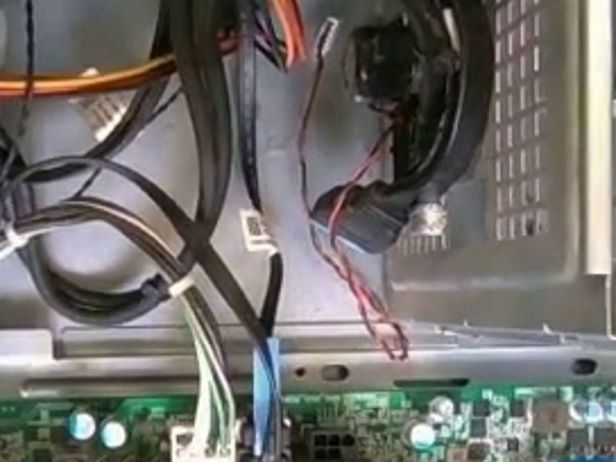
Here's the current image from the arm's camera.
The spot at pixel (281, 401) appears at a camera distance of 0.264 m.
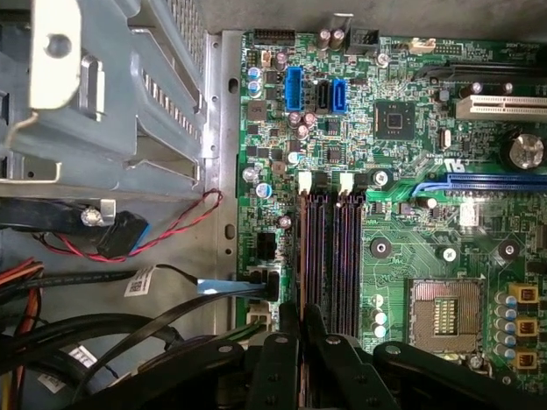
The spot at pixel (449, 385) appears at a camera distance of 0.085 m.
